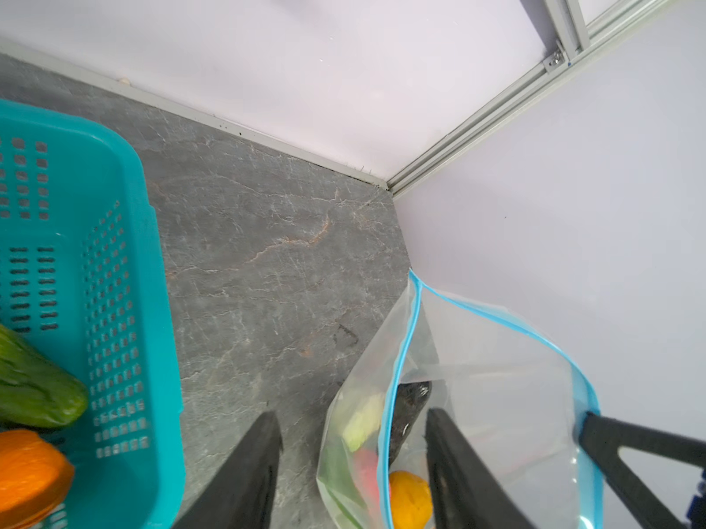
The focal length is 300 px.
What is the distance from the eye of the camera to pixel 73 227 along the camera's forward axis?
260mm

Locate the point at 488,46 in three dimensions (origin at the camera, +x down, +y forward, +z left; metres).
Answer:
(-0.319, 0.465, -0.212)

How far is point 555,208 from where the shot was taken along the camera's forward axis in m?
0.525

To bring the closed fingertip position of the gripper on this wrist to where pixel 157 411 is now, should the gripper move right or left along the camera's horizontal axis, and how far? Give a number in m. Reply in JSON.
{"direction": "left", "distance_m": 0.117}

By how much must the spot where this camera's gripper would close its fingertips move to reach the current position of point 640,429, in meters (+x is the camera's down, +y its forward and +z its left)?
(0.023, 0.049, -0.139)

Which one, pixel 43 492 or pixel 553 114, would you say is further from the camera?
pixel 553 114

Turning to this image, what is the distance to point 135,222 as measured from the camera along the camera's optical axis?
20.9cm

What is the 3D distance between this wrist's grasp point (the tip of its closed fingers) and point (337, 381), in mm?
327

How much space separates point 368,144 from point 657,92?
1.461ft

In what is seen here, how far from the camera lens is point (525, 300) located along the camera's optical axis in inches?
21.79

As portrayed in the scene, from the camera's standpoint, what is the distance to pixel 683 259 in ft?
1.395

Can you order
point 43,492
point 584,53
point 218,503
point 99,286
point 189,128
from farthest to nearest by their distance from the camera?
point 584,53
point 189,128
point 99,286
point 43,492
point 218,503

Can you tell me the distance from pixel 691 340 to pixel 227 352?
24.06 inches

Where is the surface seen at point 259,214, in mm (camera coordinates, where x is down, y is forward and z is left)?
(-66, 415, 132)

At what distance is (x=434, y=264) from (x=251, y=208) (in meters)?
0.426

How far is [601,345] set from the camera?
48.2 centimetres

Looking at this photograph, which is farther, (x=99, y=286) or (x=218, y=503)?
(x=99, y=286)

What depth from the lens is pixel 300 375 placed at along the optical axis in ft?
1.217

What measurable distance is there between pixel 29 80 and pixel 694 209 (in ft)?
2.645

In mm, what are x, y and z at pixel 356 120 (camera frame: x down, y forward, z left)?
(-243, 533, -6)

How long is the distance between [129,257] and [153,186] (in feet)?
0.517

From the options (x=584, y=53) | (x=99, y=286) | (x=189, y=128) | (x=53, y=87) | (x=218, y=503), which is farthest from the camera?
(x=584, y=53)

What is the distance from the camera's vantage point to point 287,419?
0.341 metres

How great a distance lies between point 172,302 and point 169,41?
0.938 ft

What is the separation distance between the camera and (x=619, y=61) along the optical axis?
1.534 ft

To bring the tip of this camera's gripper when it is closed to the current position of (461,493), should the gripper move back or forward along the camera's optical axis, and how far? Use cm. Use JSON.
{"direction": "back", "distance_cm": 2.7}

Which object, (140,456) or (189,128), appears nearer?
(140,456)
